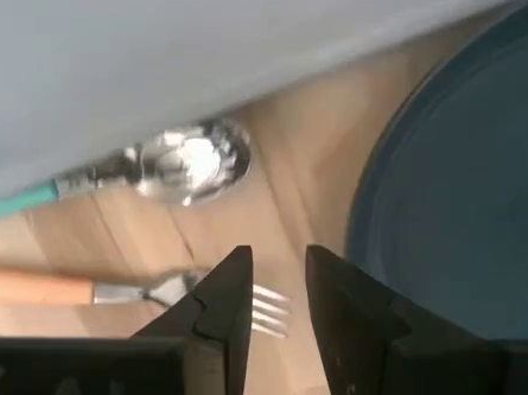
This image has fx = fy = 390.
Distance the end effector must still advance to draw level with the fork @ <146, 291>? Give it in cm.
6.4 cm
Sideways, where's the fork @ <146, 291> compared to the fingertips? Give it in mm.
58 mm left
